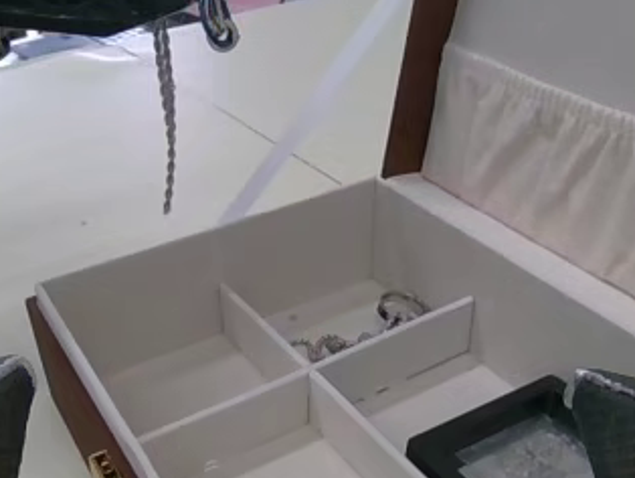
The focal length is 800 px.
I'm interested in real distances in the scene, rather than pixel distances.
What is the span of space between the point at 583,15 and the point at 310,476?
192 mm

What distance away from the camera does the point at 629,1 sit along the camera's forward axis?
0.942ft

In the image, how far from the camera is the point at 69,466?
290mm

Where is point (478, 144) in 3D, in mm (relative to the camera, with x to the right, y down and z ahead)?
(67, -39, 350)

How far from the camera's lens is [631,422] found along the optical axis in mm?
89

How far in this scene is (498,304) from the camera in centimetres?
32.0

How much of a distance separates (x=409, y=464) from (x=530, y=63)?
166 millimetres

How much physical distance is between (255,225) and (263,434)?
0.09 metres

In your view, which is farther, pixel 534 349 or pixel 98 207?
pixel 98 207

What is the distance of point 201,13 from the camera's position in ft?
0.87

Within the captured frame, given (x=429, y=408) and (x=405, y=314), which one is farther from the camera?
(x=405, y=314)

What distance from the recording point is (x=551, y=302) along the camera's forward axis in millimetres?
299

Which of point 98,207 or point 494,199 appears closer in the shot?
point 494,199

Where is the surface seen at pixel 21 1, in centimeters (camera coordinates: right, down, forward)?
(-9.9, -7.9, 26.3)

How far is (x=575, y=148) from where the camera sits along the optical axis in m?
0.31

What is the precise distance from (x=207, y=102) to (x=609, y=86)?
378mm

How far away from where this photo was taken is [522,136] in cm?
33.0
